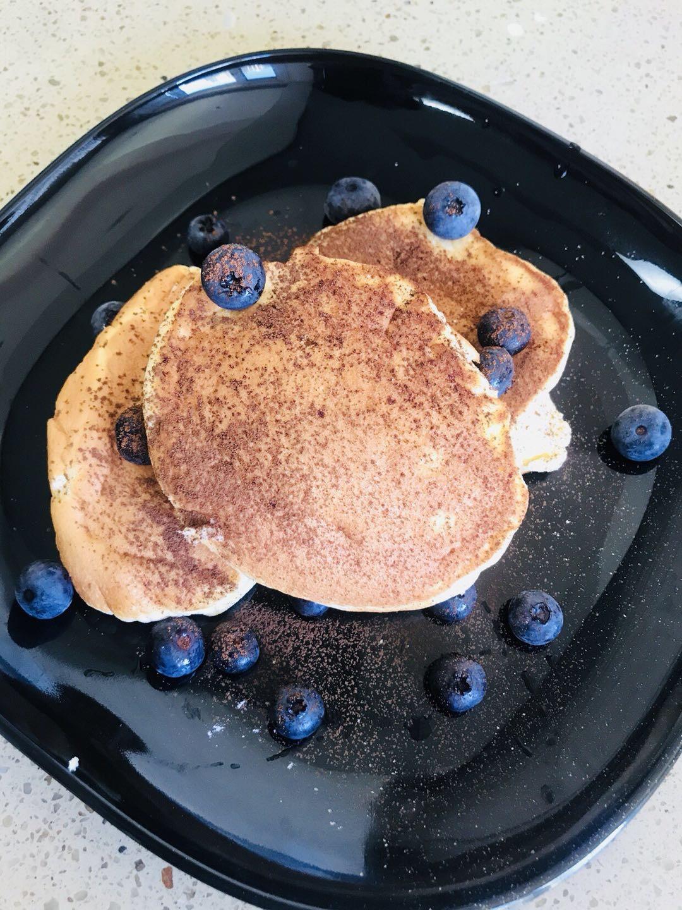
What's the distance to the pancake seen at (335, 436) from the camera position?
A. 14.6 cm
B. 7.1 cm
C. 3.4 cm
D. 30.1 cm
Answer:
D.
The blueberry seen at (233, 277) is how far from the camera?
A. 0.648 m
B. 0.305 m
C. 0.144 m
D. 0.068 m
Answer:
B.
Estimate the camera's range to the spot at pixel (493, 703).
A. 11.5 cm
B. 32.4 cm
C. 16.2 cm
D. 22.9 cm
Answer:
B.
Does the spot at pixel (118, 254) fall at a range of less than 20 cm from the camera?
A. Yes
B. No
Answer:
B.
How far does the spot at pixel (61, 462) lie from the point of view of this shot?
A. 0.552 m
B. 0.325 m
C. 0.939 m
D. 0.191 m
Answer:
B.
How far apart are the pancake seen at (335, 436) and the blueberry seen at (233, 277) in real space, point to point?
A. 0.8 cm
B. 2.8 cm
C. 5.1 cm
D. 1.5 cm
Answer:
C.
